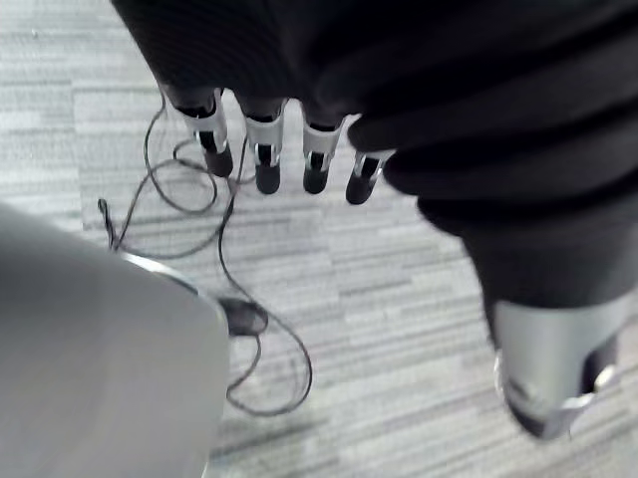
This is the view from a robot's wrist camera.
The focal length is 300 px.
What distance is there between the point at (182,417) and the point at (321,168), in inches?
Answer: Around 6.0 in
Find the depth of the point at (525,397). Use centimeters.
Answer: Around 10.9 cm
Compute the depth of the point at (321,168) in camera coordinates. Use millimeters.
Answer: Around 179 mm
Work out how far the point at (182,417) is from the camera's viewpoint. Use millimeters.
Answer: Around 152 mm
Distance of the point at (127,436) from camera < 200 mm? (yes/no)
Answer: Yes
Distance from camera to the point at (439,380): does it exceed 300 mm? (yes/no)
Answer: Yes
